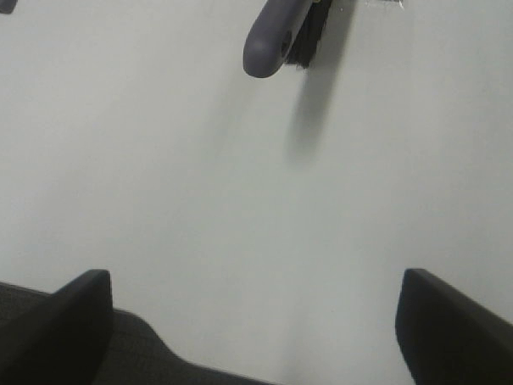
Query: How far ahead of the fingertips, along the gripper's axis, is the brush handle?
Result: ~20.8 cm
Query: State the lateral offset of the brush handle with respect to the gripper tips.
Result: right by 1.9 cm
